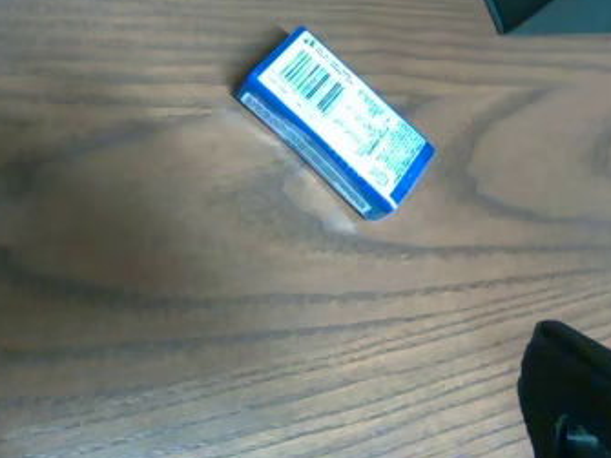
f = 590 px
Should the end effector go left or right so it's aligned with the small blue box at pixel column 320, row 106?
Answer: Pretty sure it's right.
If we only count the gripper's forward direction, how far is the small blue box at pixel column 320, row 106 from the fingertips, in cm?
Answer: 14.2 cm ahead.
